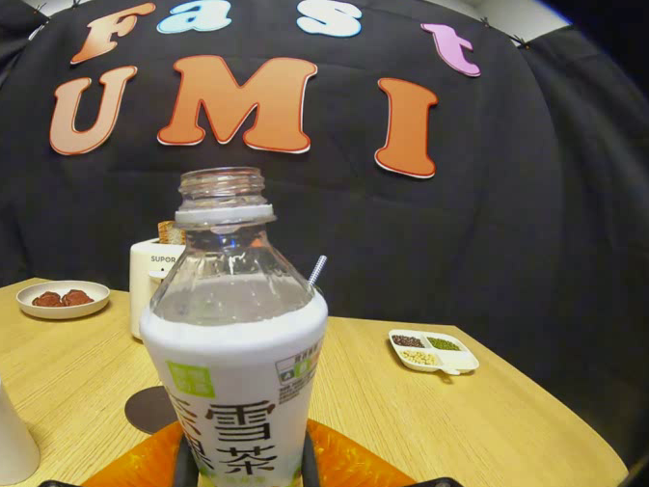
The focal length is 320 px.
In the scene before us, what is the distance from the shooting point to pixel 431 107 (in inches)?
26.76

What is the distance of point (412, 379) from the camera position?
0.384m

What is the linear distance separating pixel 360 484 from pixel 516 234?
2.678 ft

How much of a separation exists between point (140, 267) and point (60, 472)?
31.5 cm

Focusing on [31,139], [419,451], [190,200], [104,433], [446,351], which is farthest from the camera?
[31,139]

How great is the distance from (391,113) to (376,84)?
0.093 metres

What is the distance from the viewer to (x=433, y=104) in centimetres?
68.0

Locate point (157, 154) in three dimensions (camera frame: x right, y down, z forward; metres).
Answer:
(-0.358, -0.246, 0.621)

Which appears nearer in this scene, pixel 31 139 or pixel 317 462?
pixel 317 462

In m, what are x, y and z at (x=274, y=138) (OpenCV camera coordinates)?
(-0.094, -0.260, 0.639)

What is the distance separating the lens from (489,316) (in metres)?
0.724

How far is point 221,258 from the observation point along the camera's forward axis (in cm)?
8.0

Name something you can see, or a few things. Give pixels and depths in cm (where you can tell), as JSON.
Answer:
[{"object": "dark round mat", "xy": [150, 410], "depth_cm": 21.7}, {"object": "small divided dish", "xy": [434, 352], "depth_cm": 46.8}, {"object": "white appliance", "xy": [150, 282]}, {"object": "small plate", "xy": [64, 299], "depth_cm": 40.3}, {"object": "bottle", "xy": [237, 364], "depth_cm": 6.7}, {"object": "wooden table", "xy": [473, 431], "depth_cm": 26.6}]

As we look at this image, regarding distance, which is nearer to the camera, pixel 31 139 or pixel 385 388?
pixel 385 388

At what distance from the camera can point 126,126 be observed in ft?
2.005

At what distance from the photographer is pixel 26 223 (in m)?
0.597

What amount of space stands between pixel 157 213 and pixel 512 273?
0.878m

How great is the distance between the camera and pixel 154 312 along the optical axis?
73mm
